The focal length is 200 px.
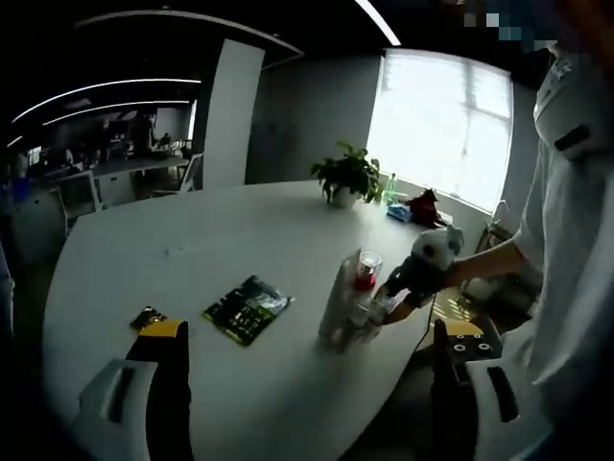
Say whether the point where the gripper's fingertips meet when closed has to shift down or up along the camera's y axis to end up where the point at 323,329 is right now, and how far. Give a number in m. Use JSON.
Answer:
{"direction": "down", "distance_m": 0.112}

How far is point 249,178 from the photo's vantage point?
3.77 meters

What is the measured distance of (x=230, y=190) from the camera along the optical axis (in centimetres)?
110.4

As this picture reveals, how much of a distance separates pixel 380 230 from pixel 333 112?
2.29 m

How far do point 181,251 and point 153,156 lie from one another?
290.1cm

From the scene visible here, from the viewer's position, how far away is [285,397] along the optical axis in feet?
0.71

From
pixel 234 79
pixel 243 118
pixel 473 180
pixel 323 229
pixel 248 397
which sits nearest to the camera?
pixel 248 397

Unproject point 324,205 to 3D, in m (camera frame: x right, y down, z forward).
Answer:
(0.077, -0.136, 1.107)

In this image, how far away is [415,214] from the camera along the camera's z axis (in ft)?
3.58

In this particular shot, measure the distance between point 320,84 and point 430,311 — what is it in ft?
10.32

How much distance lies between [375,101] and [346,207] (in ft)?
6.33

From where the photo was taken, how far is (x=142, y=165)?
5.577 ft

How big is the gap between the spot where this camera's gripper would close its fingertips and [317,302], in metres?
0.32

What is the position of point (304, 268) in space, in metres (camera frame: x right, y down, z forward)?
(-0.016, 0.102, 0.531)

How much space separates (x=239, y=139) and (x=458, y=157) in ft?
9.57

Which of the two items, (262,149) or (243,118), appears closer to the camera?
(243,118)

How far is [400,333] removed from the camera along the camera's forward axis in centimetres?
35.3

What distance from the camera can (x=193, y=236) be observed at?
0.57 metres

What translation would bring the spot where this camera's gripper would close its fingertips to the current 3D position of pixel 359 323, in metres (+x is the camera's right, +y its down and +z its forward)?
(0.074, 0.087, 0.146)

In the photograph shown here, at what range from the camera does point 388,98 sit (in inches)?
79.81

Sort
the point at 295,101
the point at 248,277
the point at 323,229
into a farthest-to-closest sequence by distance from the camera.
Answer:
the point at 295,101 → the point at 323,229 → the point at 248,277

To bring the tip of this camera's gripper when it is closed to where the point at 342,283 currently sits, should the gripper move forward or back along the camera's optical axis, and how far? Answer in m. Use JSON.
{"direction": "forward", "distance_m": 0.127}

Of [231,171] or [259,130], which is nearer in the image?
[231,171]

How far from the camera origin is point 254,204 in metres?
0.94

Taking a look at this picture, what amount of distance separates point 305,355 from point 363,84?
2.90m

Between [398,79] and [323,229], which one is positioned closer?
[323,229]

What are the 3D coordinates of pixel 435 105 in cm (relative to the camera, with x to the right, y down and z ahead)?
(144.5, -144.6, 169.0)
